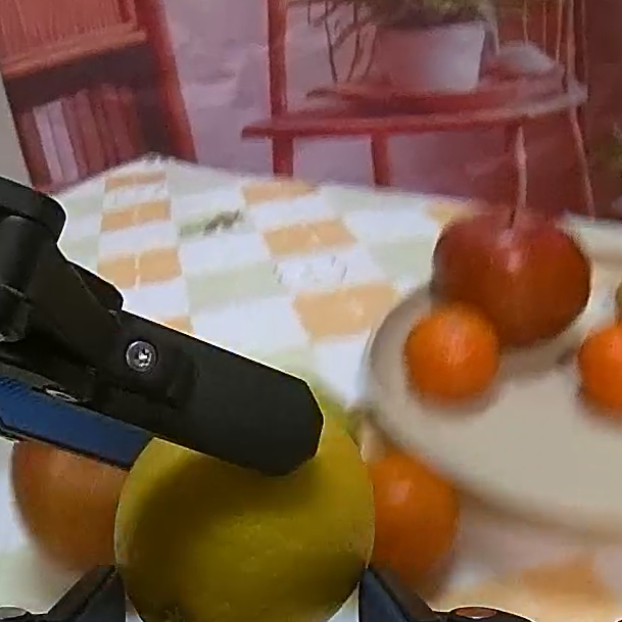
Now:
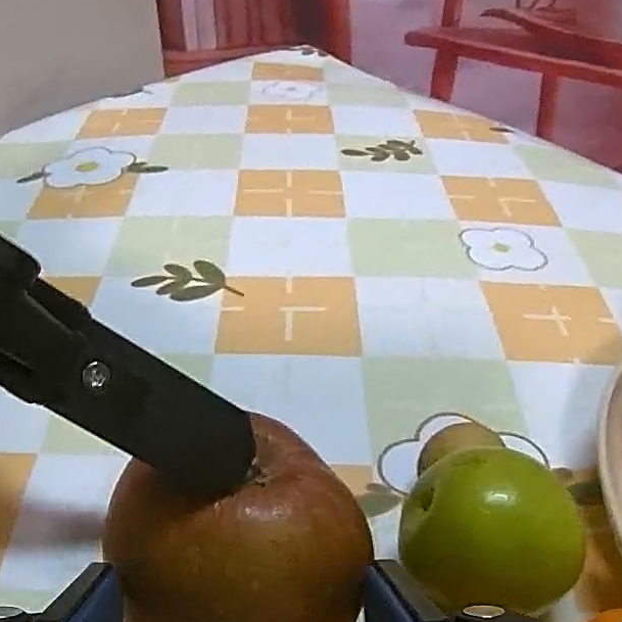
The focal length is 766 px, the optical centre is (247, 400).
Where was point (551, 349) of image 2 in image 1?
[347, 334]
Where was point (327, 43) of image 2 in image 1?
[172, 151]
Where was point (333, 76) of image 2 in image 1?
[174, 173]
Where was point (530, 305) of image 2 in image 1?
[332, 305]
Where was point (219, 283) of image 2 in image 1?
hidden
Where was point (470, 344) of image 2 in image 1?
[283, 341]
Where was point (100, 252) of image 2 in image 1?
out of view
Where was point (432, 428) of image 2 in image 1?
hidden
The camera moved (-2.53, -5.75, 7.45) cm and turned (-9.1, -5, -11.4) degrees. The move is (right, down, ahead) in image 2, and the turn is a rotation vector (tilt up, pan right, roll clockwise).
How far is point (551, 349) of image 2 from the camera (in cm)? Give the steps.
In image 1: (347, 334)
Lens distortion: too large to triangulate
Depth by eye ≈ 27.9 cm
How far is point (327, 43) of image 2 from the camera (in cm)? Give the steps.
In image 1: (172, 151)
Lens distortion: too large to triangulate
Depth by eye ≈ 77.9 cm
